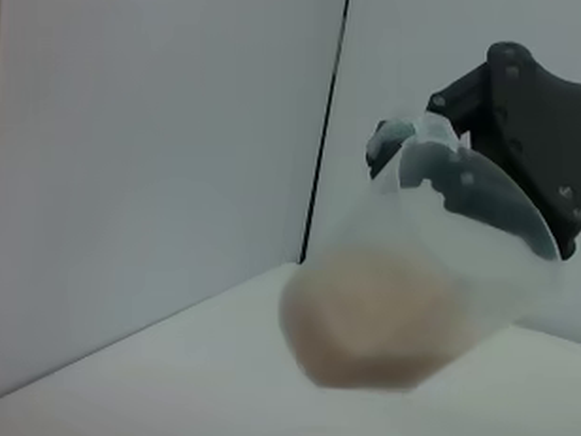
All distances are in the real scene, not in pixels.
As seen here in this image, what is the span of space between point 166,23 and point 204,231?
0.17m

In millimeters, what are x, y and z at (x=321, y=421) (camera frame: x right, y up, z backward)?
(18, -118, -661)

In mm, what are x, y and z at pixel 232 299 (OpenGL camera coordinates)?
(-42, -59, -837)

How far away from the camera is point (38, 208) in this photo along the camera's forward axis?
61.0 cm

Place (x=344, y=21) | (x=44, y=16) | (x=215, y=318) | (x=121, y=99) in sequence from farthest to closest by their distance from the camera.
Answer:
(x=344, y=21) > (x=215, y=318) > (x=121, y=99) > (x=44, y=16)

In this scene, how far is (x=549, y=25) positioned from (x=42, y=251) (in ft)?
1.35

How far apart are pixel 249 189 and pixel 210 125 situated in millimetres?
93

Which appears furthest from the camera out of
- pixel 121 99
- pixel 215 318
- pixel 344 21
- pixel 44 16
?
pixel 344 21

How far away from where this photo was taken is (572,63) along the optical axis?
82.8cm

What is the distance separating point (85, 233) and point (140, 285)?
0.08 metres

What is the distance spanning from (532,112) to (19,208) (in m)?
0.28

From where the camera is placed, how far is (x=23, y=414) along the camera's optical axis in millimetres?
614

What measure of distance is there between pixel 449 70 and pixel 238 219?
0.647ft

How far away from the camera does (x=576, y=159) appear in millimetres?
445

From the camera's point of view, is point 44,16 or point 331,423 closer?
point 44,16

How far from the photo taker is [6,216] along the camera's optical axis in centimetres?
58.7

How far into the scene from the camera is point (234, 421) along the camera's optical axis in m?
0.64

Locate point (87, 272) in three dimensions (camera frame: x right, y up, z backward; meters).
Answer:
(-0.118, -0.032, -0.669)

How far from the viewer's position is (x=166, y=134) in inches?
27.89

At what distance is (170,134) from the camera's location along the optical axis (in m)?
0.71

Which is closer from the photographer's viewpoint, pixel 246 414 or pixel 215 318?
pixel 246 414

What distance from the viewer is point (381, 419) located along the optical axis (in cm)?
67.7

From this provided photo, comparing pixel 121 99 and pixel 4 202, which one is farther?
pixel 121 99
